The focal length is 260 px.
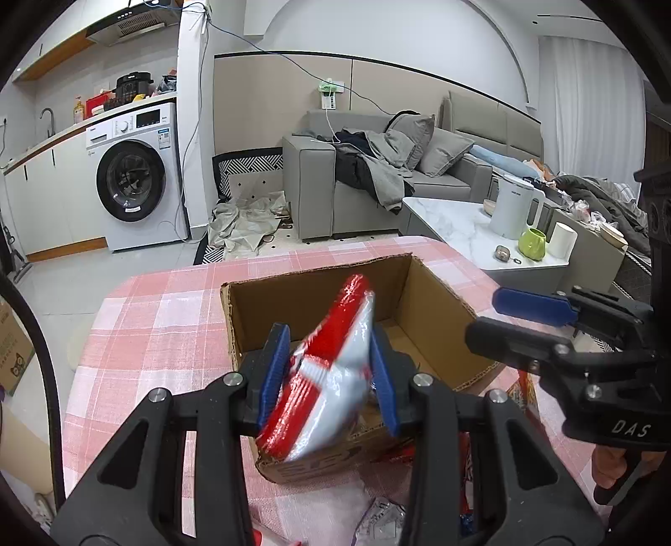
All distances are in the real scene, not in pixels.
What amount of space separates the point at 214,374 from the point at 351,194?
5.182ft

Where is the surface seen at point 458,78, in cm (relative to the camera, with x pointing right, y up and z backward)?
(145.5, 205.7, -204.5)

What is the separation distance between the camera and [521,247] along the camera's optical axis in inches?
34.59

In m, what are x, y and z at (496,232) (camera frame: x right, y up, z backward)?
(0.812, 0.151, -1.048)

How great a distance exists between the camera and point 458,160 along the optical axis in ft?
6.46

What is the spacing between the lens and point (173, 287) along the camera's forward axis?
0.46 metres

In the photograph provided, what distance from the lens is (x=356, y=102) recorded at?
80.69 inches

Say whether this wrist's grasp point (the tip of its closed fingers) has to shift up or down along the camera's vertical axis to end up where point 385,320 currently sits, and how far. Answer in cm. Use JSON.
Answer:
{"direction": "down", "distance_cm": 5.2}

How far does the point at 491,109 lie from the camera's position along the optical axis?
2215mm

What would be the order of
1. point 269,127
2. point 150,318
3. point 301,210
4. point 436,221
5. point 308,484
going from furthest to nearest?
1. point 269,127
2. point 301,210
3. point 436,221
4. point 150,318
5. point 308,484

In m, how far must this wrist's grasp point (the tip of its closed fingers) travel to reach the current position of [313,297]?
0.18

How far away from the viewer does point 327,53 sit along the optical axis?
5.677 feet

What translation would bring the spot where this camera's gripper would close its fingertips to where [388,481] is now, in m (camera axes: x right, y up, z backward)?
(0.065, -0.195, -0.063)

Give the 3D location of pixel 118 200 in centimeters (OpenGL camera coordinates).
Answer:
(-157.0, 46.7, -141.7)

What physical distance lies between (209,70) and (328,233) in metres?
1.65

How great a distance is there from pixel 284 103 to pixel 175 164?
1.08 m

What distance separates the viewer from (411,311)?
1.120 feet

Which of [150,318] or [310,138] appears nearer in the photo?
[150,318]

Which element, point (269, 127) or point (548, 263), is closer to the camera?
point (548, 263)

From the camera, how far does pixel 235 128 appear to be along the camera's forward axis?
1.94m

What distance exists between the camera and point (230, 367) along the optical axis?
319 millimetres

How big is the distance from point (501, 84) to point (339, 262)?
363.4 cm

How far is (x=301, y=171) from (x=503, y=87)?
307.4cm

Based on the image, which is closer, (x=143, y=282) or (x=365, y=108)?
(x=143, y=282)

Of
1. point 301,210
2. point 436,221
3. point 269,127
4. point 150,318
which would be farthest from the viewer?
point 269,127

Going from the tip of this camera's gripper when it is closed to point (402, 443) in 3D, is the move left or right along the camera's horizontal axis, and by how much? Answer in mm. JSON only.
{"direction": "right", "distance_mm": 72}

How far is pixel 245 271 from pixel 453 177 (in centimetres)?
218.4
